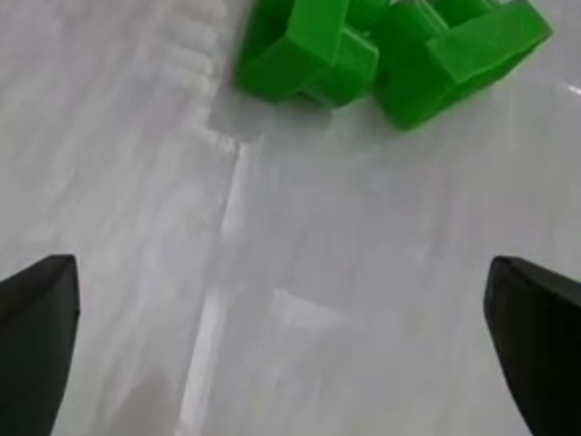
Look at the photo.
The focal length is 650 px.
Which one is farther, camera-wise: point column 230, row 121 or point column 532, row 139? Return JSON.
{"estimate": "point column 532, row 139"}
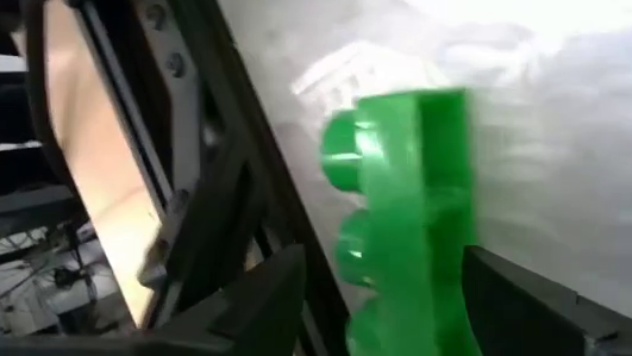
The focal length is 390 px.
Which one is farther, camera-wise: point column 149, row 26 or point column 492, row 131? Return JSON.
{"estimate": "point column 149, row 26"}
